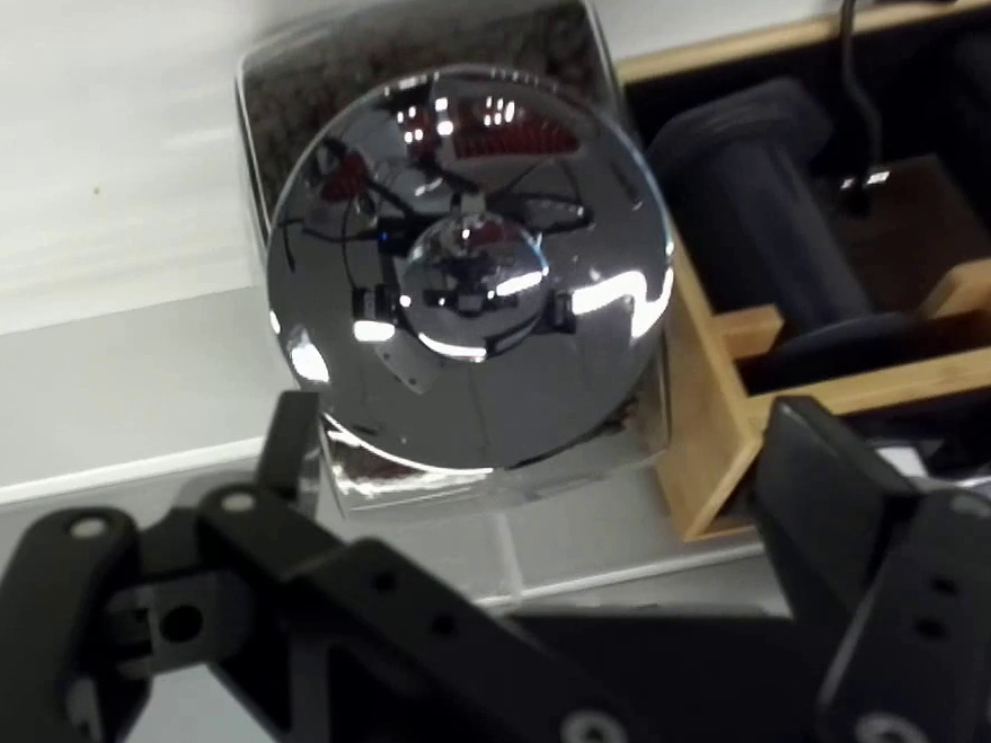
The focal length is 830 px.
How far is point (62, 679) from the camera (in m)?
0.08
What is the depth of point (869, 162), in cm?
44.8
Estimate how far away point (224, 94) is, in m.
0.38
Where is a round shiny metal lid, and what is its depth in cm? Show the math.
Location: (470, 246)
Edges: (267, 268), (670, 268)
Size in the image = 670 - 267 = 403 px
Actual size ≈ 12.4 cm
Depth = focal length × actual size / size in the image = 830 × 12.4 / 403 = 25.5 cm
